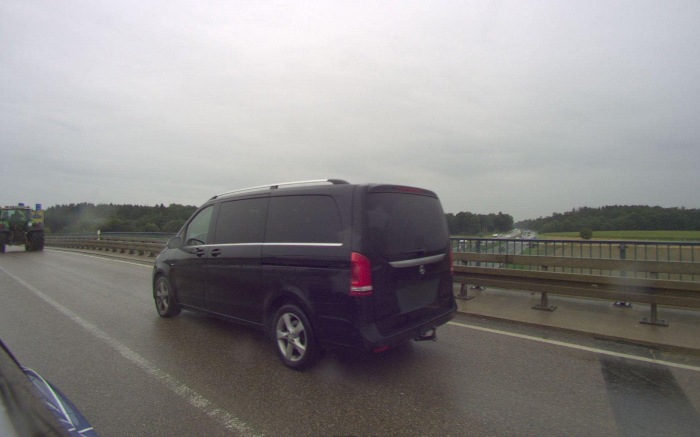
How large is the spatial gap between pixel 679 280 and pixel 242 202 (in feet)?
17.6

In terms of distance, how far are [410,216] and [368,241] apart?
451mm

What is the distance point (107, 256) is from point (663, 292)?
1963 centimetres

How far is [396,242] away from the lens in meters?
2.79

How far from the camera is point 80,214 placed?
185ft

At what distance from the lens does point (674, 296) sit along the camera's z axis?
14.7ft

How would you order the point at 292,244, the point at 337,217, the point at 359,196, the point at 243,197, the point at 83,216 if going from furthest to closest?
the point at 83,216, the point at 243,197, the point at 292,244, the point at 337,217, the point at 359,196

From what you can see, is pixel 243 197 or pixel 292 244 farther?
pixel 243 197

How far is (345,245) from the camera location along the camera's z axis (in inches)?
124

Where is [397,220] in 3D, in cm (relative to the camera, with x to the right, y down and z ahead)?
(40, 2, 275)

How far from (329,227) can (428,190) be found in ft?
3.22

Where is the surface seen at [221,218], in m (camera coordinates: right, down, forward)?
(-1.57, 0.02, 4.64)

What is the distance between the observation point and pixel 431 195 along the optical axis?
2665mm

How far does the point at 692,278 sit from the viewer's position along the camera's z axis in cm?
517

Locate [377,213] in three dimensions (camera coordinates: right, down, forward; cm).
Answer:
(28, -3, 302)

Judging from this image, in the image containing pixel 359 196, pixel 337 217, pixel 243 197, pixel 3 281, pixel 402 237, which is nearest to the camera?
pixel 402 237

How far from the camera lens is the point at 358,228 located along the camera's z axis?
302 centimetres

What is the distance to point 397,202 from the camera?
2.89 metres

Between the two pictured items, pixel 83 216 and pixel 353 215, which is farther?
pixel 83 216

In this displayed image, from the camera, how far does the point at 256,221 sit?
3.88 meters

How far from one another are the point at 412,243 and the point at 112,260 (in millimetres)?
15403

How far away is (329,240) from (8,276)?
11720 mm

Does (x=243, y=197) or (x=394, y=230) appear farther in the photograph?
(x=243, y=197)
